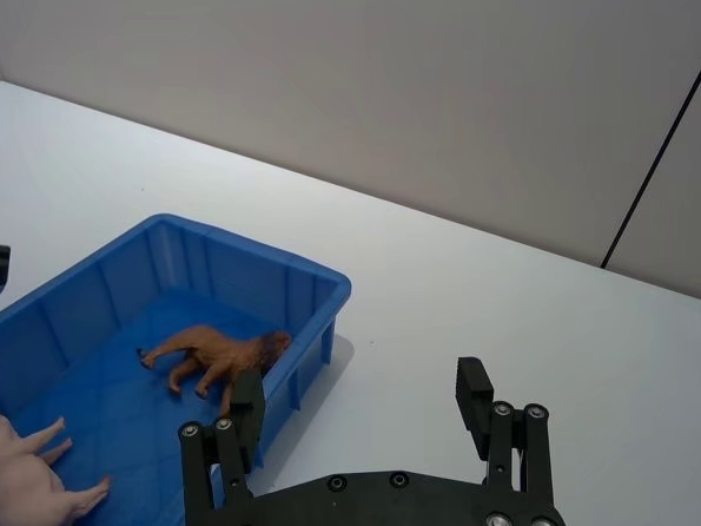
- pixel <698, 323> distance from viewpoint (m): 0.430
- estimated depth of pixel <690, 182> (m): 0.417
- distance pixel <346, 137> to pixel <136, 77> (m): 0.339
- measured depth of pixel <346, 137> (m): 0.554
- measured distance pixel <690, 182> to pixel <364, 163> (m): 0.329
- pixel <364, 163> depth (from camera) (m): 0.563
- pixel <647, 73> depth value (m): 0.391
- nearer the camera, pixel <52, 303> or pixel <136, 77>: pixel <52, 303>
